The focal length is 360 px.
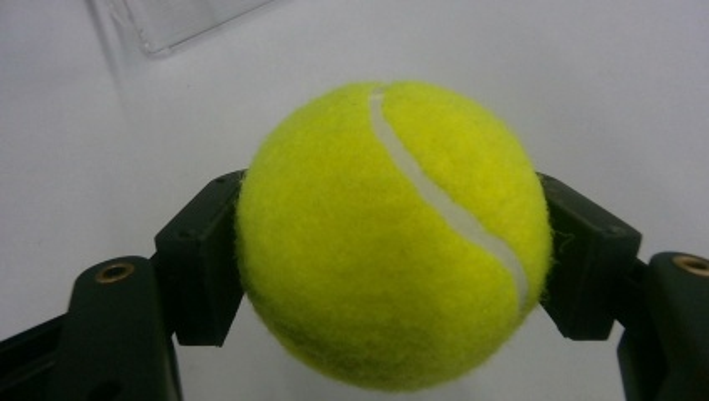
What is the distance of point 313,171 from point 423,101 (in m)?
0.025

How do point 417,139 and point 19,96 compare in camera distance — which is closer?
point 417,139

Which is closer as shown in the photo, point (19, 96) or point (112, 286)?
point (112, 286)

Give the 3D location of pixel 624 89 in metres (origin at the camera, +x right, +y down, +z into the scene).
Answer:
(0.147, -0.060, 0.196)

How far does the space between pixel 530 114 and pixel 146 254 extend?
21.5 centimetres

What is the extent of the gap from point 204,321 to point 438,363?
0.156 feet

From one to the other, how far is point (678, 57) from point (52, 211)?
0.353 metres

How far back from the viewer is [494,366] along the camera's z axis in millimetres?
160

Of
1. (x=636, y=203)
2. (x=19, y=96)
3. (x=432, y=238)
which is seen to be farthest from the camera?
(x=19, y=96)

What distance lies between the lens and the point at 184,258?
70 mm

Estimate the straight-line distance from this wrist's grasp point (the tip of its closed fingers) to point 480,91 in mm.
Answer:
128

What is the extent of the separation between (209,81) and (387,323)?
200 mm

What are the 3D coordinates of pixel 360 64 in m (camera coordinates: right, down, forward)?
(0.004, -0.079, 0.212)

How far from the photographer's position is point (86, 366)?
50mm

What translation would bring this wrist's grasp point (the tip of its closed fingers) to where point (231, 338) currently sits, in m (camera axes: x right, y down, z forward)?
(-0.066, 0.059, 0.058)

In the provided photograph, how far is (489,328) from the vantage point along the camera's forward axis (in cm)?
6.6

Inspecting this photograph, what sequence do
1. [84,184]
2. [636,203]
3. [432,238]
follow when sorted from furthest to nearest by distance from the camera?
[84,184] → [636,203] → [432,238]

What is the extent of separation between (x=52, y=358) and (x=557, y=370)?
177mm

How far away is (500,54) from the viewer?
0.683ft

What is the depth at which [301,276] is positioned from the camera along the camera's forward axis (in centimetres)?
6.5

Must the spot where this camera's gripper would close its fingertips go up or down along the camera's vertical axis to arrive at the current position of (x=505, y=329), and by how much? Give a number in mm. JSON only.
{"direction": "down", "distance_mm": 18}

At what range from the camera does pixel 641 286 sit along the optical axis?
70 mm

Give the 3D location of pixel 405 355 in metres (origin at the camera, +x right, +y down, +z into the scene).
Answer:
(0.009, 0.027, 0.064)

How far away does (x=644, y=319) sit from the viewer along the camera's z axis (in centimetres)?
6.6

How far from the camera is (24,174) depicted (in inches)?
7.99

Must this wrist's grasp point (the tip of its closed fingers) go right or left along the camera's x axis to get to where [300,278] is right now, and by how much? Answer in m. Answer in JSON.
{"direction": "left", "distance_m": 0.019}
